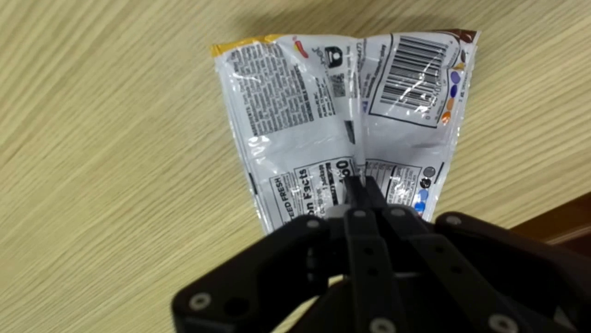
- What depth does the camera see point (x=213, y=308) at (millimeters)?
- 85 mm
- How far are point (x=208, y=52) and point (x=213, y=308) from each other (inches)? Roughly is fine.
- 6 in
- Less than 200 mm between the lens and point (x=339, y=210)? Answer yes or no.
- yes
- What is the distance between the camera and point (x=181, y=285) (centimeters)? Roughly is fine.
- 29 cm
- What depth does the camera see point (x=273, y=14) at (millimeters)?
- 185 mm
